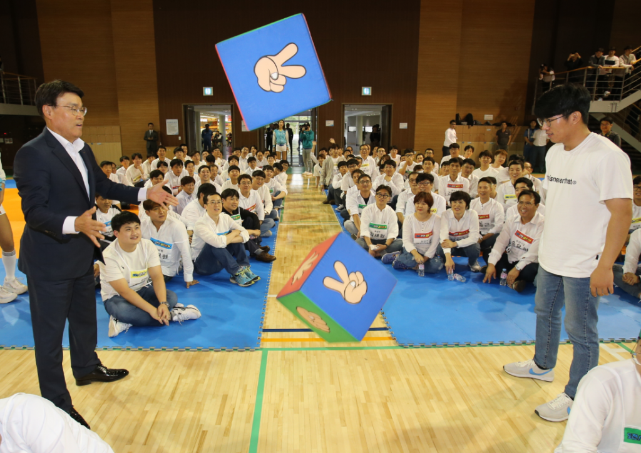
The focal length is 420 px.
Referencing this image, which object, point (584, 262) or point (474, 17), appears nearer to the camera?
point (584, 262)

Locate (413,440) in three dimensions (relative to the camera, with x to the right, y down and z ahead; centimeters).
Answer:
(54, 124, 246)

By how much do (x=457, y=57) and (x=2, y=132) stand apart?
55.8 feet

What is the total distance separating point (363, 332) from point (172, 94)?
15221 mm

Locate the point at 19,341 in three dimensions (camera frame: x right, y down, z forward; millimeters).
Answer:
(-2534, 966, 3572)

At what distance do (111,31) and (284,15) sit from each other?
20.6ft

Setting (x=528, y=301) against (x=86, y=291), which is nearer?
(x=86, y=291)

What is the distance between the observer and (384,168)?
812 centimetres

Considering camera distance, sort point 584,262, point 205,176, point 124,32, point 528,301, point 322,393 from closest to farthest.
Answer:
1. point 584,262
2. point 322,393
3. point 528,301
4. point 205,176
5. point 124,32

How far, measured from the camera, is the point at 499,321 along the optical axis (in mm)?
4012

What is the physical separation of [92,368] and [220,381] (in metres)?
0.87

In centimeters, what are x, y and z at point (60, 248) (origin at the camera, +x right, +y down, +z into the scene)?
(-146, 13, 239)

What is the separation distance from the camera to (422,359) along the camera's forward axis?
3342 mm

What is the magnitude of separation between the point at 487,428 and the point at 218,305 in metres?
2.78

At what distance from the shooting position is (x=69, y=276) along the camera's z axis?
246 cm

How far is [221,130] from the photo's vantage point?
24594 mm

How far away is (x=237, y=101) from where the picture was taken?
3.35m

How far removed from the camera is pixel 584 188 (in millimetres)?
2318

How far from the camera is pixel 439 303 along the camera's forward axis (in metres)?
4.46

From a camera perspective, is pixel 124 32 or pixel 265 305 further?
pixel 124 32

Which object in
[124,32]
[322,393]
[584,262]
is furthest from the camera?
[124,32]

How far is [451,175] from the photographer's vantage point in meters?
7.51

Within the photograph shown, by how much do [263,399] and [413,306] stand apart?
2.06m
